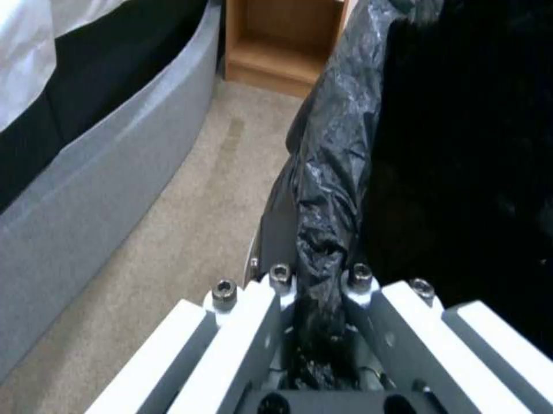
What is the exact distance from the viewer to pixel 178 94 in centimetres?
64.5

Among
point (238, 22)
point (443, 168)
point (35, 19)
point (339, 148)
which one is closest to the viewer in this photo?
point (339, 148)

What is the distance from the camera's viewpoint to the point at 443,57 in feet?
0.530

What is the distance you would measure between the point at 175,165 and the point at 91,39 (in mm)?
312

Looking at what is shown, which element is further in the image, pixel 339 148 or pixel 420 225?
pixel 420 225

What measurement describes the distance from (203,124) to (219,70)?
0.907 ft

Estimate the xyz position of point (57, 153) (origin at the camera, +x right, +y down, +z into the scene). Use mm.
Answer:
(-322, -57, 414)

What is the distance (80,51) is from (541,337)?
0.574 meters

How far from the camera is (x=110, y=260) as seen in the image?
1.811ft

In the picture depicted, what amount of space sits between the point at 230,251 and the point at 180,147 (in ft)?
0.834

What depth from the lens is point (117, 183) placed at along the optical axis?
0.513 meters

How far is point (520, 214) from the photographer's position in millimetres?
194

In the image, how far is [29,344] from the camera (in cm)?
42.6

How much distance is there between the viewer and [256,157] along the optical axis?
0.809 meters

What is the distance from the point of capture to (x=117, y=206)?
0.530 metres

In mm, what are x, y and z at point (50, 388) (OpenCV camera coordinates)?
(-331, 202, 411)

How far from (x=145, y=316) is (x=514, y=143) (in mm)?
533

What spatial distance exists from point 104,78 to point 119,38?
6.0cm

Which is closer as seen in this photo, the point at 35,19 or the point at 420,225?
the point at 420,225

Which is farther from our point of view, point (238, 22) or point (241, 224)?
point (238, 22)

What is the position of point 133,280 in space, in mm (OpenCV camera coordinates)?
(-272, 108, 537)

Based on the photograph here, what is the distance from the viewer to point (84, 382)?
1.389ft

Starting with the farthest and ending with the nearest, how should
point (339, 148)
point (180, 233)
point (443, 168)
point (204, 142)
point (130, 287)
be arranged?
point (204, 142) → point (180, 233) → point (130, 287) → point (443, 168) → point (339, 148)
